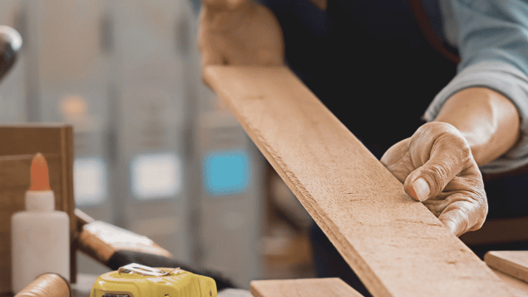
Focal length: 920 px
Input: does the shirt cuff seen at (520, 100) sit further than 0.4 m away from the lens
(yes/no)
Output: yes
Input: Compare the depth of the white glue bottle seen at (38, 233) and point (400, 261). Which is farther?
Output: the white glue bottle seen at (38, 233)
